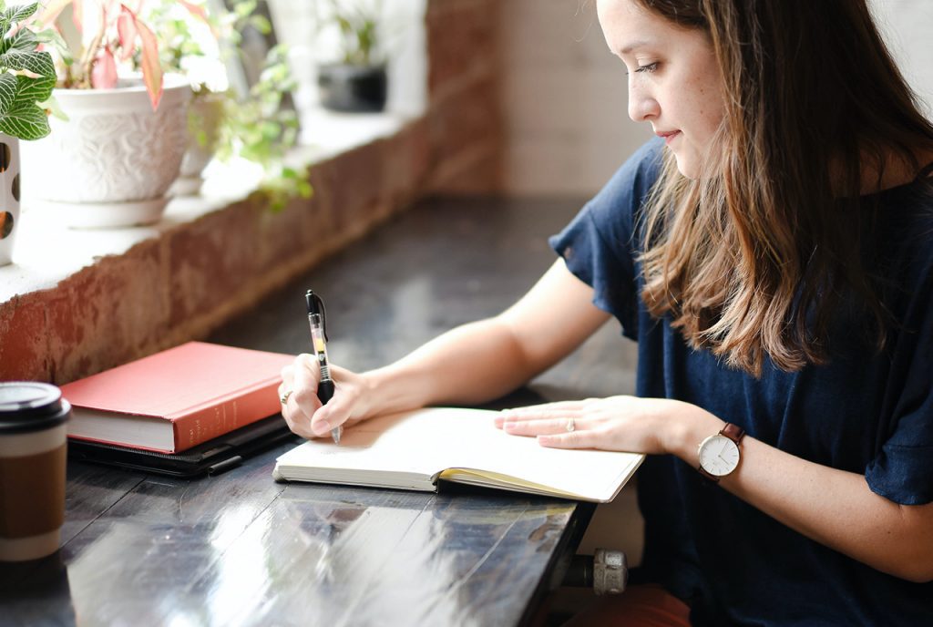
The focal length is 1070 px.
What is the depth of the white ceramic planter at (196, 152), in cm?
179.2
